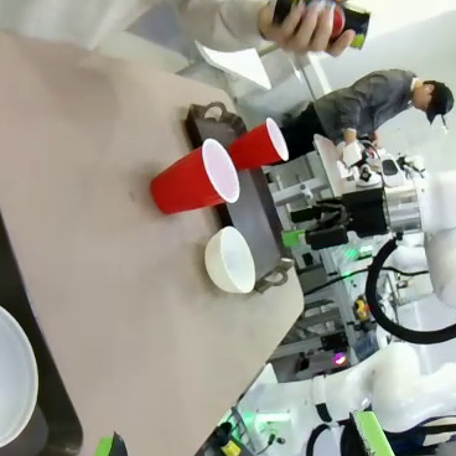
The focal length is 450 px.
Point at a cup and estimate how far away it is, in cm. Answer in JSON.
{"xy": [205, 179], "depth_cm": 61.4}
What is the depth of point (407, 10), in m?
3.430
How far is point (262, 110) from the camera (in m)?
3.968
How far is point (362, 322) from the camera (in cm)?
240.8
